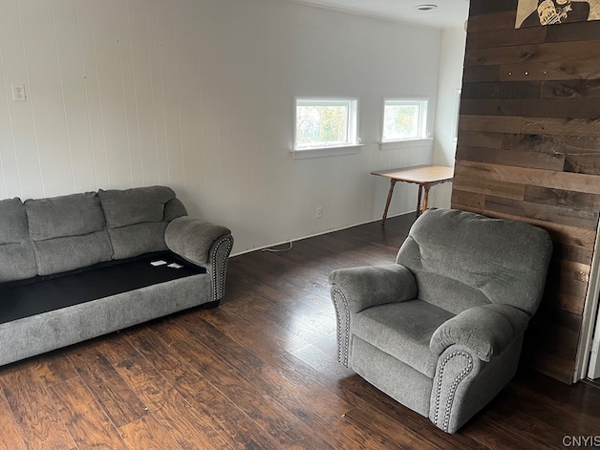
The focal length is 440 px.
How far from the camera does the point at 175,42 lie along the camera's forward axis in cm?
356

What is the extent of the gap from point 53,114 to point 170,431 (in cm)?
235

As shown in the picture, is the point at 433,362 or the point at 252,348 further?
the point at 252,348

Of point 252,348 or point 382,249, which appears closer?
point 252,348

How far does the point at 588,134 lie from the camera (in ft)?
7.03

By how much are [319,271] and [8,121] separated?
2622mm

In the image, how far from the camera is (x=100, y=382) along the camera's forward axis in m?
2.38

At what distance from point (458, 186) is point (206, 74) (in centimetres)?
233

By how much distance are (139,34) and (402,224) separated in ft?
12.0

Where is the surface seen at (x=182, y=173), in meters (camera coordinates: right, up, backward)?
(-1.03, 0.45, -3.81)

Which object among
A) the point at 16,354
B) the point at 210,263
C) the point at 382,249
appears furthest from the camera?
the point at 382,249

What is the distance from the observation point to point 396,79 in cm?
542

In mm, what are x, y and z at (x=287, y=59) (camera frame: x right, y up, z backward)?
(-127, 1626, -4294)

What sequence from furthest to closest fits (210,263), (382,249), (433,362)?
(382,249)
(210,263)
(433,362)

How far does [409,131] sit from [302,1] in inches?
96.2

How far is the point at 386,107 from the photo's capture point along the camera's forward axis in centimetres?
552

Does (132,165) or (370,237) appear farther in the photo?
(370,237)

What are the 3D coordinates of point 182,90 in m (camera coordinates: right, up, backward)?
(-0.99, 1.13, -3.67)

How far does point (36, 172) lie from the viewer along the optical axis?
3.10 metres

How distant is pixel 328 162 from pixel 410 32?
79.9 inches

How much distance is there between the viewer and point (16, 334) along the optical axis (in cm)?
239

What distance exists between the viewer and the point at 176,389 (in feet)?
7.62

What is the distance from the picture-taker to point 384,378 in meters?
2.18
